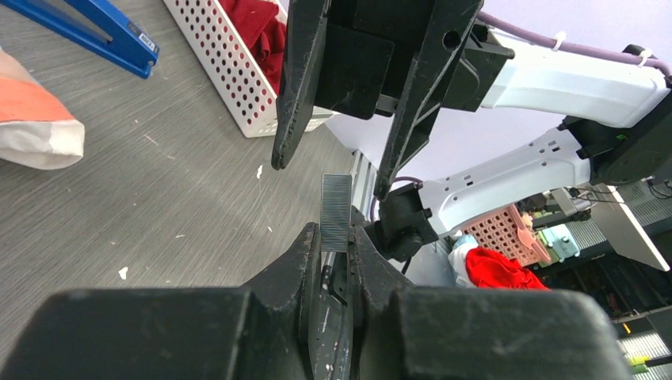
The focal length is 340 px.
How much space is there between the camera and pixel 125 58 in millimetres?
384

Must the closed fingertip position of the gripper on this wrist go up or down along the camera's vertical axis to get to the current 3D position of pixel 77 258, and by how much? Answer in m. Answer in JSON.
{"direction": "down", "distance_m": 0.033}

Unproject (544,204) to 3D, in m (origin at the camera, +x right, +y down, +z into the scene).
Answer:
(0.671, 0.039, 1.090)

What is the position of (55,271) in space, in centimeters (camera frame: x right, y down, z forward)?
(-20.3, 5.7, 24.5)

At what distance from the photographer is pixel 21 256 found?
0.23m

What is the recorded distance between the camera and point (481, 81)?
0.28m

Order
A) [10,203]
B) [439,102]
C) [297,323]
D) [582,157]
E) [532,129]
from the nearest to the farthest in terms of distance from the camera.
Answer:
[297,323]
[439,102]
[10,203]
[582,157]
[532,129]

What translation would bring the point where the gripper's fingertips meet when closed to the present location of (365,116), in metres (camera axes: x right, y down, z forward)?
(0.021, -0.065, 0.066)

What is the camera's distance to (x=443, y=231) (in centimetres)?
45.9

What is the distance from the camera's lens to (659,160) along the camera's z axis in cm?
36.7

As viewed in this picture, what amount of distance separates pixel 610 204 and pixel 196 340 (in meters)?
1.11

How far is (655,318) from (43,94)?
4.07 meters

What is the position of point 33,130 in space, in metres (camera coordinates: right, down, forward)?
(-0.201, -0.041, 0.225)

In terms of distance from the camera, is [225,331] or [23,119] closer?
[225,331]

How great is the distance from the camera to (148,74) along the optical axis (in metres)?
0.40

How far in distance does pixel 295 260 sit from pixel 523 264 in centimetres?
110.0

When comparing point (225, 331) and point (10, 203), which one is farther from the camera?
point (10, 203)

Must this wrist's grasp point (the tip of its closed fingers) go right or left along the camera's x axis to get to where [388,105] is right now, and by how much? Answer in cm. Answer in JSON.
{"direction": "right", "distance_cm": 3.6}

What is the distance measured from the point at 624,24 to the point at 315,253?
28.15 inches

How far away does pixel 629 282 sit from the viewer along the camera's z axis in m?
3.29

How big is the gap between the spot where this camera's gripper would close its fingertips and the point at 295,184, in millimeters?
393

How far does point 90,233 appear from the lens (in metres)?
0.28

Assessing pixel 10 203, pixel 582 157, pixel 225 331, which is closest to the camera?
pixel 225 331

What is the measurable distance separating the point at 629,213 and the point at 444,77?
3.027 ft

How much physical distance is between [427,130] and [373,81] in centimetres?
4.4

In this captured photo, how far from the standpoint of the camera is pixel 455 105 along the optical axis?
0.944 ft

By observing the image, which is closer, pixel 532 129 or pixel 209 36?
pixel 209 36
